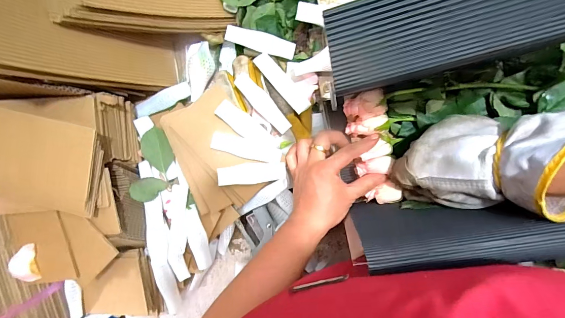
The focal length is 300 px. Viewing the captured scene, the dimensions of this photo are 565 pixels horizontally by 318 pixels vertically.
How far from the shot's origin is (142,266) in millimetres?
408

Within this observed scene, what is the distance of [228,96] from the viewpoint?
39.6cm

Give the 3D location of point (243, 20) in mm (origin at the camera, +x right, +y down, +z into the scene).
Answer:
(-50, -178, 379)

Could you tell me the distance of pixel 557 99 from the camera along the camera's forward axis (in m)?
0.32

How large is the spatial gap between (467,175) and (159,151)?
0.36 metres

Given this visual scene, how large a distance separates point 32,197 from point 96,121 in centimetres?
12.4

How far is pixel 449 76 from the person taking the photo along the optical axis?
33.0cm

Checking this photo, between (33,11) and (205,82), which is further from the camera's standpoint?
(205,82)

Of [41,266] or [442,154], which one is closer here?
[442,154]

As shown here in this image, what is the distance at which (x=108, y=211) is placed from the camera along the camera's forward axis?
0.35m

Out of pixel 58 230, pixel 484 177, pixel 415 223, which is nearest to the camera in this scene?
pixel 484 177

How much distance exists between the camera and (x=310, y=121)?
1.312 ft

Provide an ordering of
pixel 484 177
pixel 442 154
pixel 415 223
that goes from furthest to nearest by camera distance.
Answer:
pixel 415 223, pixel 442 154, pixel 484 177

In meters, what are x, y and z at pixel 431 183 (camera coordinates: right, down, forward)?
(0.146, 0.024, 0.288)

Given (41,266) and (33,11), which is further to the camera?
(41,266)

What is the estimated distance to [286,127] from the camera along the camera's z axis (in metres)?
0.38

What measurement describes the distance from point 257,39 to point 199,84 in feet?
0.32

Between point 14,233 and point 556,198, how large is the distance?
59.5 centimetres

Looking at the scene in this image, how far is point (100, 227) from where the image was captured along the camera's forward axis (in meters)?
0.36

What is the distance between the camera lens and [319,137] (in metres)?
0.36

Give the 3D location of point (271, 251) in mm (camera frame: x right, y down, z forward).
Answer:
(-12, 103, 329)

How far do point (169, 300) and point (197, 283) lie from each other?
0.140 feet

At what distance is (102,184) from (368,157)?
314 mm
